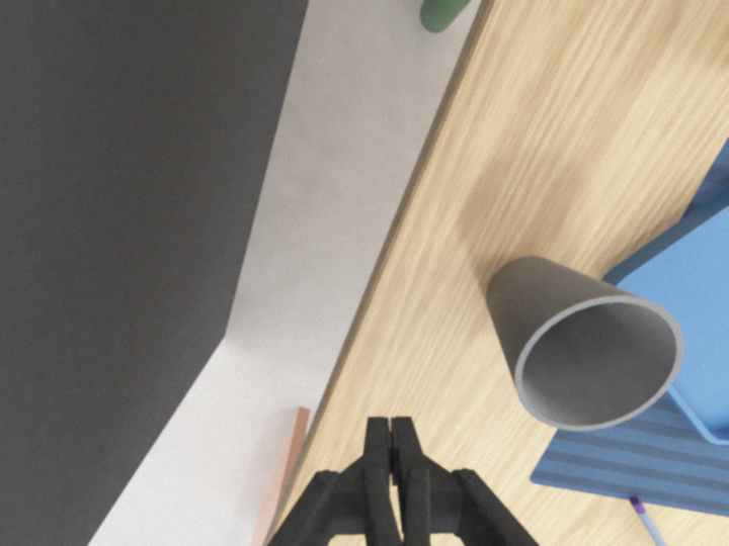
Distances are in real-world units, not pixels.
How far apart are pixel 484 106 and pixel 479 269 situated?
0.301 feet

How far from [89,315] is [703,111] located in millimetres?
573

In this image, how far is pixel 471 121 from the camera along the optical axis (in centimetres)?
19.0

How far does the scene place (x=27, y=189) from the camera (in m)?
0.286

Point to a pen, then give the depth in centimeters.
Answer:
[647,521], 30.1 centimeters

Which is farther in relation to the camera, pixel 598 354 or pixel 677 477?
pixel 677 477

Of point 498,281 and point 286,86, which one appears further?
point 286,86

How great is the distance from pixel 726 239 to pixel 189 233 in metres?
0.690

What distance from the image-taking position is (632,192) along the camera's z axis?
20.4cm

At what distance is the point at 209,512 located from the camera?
5.558 feet

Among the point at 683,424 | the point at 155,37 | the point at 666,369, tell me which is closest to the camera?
the point at 666,369

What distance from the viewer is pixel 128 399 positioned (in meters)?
0.626

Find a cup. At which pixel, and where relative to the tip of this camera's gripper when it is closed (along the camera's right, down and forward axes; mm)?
(582, 349), offset (113, -22, 58)

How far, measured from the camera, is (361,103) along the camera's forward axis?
1.026 metres

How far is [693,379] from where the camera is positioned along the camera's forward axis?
0.823 ft

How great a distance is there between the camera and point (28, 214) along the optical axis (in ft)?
0.967

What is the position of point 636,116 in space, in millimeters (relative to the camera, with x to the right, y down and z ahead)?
(143, -82, 189)

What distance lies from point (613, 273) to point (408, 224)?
0.423ft

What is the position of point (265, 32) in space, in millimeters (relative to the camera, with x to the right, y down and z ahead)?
(-191, -465, 696)
